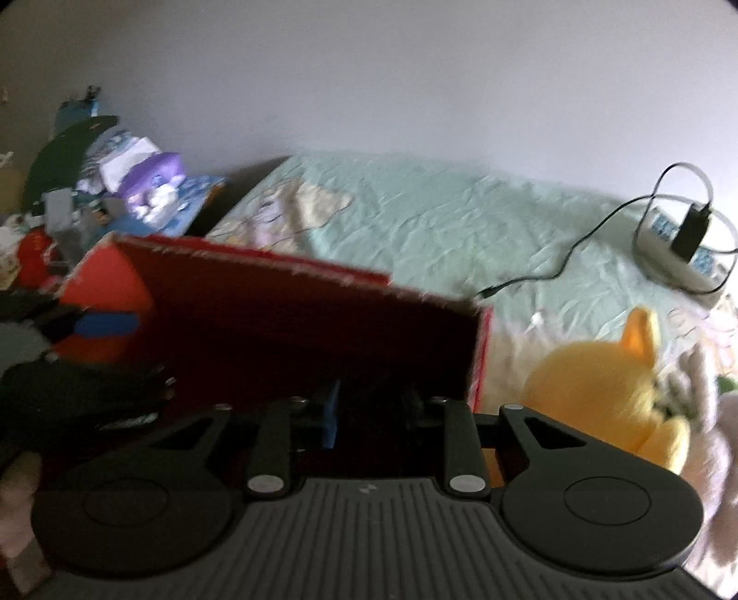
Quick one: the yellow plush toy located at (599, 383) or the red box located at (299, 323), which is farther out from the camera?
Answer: the red box
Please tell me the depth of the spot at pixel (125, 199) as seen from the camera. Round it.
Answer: 0.44 m
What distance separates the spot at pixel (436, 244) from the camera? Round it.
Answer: 0.38 m
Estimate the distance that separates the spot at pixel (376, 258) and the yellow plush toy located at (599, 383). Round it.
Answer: 0.27 m
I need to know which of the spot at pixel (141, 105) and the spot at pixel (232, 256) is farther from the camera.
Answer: the spot at pixel (141, 105)
